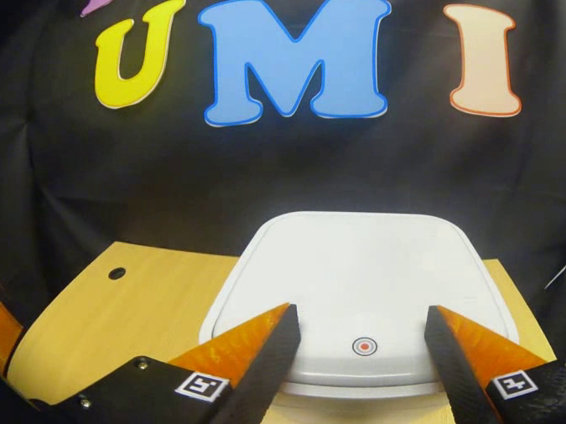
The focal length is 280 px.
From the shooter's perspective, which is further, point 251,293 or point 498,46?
point 498,46

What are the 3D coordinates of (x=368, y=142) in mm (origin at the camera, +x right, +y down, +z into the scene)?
(146, -140, 442)

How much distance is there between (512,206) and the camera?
42.6 centimetres

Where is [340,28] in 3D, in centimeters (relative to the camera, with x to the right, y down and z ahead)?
(6.9, -35.5, 35.0)

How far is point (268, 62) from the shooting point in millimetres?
405

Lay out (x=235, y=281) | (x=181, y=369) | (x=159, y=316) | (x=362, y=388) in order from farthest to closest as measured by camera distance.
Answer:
1. (x=159, y=316)
2. (x=235, y=281)
3. (x=362, y=388)
4. (x=181, y=369)

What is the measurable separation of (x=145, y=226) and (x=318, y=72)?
57.8 centimetres

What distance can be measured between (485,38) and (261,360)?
594mm

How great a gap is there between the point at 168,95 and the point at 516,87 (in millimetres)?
691

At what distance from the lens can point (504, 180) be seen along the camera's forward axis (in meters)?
0.41

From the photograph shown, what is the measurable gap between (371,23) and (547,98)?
0.40 m

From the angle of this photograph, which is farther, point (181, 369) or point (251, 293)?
point (251, 293)

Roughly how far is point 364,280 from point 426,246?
0.264ft

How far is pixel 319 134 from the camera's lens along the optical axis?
1.485 ft

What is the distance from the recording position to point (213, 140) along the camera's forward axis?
0.50 metres

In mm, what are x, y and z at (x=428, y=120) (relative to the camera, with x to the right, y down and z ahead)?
(245, -188, 396)

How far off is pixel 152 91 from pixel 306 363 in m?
0.59

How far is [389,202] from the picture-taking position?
48.9 cm

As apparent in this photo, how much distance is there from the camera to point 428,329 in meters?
0.13

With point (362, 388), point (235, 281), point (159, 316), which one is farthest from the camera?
point (159, 316)

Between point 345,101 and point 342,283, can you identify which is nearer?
point 342,283

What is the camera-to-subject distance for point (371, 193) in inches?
19.25

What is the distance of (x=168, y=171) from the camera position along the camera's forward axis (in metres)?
0.55
